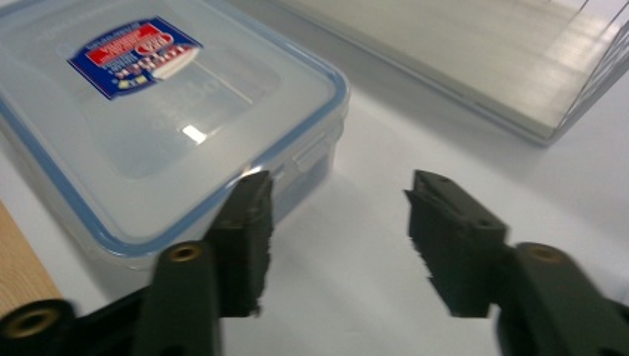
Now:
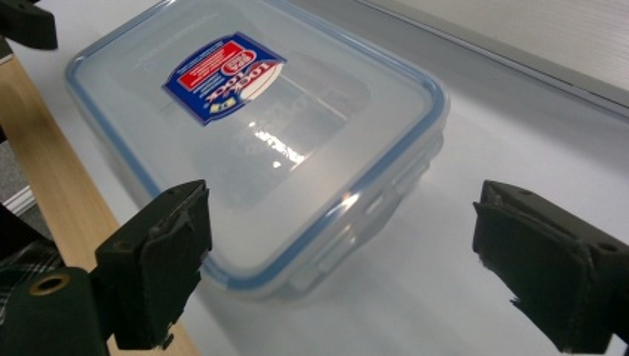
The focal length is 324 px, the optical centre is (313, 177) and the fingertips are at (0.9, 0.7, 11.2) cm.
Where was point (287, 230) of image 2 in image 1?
[186, 201]
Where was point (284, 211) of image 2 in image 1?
[185, 182]
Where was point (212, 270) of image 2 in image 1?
[104, 240]
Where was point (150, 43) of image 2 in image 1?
[58, 17]
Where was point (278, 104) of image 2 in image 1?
[189, 85]
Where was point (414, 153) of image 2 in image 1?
[315, 134]
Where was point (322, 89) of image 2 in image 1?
[233, 75]
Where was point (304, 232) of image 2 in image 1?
[203, 201]
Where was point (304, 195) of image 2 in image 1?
[207, 168]
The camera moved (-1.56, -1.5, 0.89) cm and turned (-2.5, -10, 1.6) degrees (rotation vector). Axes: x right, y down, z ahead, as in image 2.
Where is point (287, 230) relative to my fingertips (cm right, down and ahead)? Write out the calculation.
In image 1: (186, 201)
Lens distortion: small
Corrected for the turn = (186, 201) rotated by (2.5, 10, -1.6) degrees = (248, 189)
Parallax in y = 189 − 230 = -41 px
Pixels from centre = 189 − 177 = 12 px
Depth = (focal length × move down − pixels from centre × move ahead) / parallax = (324 × (-1.5) − 12 × 0.89) / (-41) = (-486 − 10.68) / (-41) = -496.68 / (-41) = 12.1 cm
Right of the camera = (x − centre x) × depth / focal length = (287 − 313) × 12.1 / 324 = -1.0 cm
Down from the camera = (y − centre y) × depth / focal length = (230 − 177) × 12.1 / 324 = 2.0 cm
Offset = (right, down, depth) − fingertips = (-1.0, 2.0, 12.1) − (0.9, 0.7, 11.2) = (-1.9, 1.3, 0.9) cm
Would closing now pinch that exact spot? maybe
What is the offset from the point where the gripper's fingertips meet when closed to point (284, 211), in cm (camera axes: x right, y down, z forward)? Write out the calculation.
In image 1: (185, 182)
Lens distortion: small
Corrected for the turn = (185, 182) rotated by (2.5, 10, -1.6) degrees = (247, 171)
Parallax in y = 171 − 211 = -40 px
Pixels from centre = 171 − 177 = -6 px
Depth = (focal length × move down − pixels from centre × move ahead) / parallax = (324 × (-1.5) − (-6) × 0.89) / (-40) = (-486 − (-5.34)) / (-40) = -480.66 / (-40) = 12.0 cm
Right of the camera = (x − centre x) × depth / focal length = (284 − 313) × 12.0 / 324 = -1.1 cm
Down from the camera = (y − centre y) × depth / focal length = (211 − 177) × 12.0 / 324 = 1.3 cm
Offset = (right, down, depth) − fingertips = (-1.1, 1.3, 12.0) − (0.9, 0.7, 11.2) = (-2.0, 0.6, 0.8) cm
Would closing now pinch that exact spot? maybe
